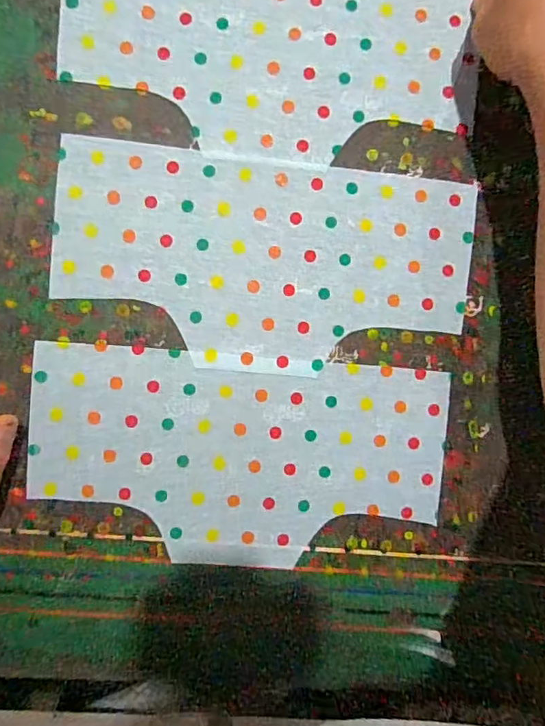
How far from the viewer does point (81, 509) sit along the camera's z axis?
39.7cm

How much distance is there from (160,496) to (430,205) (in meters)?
0.316

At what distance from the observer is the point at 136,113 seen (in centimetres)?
38.4

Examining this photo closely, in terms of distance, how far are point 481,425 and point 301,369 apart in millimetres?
156

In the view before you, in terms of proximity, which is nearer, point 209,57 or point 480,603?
point 209,57

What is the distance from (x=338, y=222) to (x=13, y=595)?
1.247 feet

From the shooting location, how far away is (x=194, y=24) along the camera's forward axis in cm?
38.6

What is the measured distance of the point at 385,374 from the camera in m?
0.415

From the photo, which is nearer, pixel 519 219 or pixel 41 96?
pixel 41 96

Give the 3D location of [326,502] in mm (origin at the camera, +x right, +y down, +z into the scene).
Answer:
(43, 112, 415)

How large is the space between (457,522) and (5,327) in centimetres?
39.0

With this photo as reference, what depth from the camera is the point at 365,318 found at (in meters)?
0.410

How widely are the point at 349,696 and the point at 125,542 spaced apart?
0.233 metres

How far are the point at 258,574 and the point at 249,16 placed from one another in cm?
45.6

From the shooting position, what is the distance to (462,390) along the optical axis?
1.388 ft

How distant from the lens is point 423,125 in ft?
1.340

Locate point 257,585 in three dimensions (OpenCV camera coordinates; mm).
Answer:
(-13, 193, 449)

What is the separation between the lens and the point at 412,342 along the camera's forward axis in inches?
16.43

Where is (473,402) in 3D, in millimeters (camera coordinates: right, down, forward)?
(164, 32, 425)

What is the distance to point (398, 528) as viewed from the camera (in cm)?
42.5
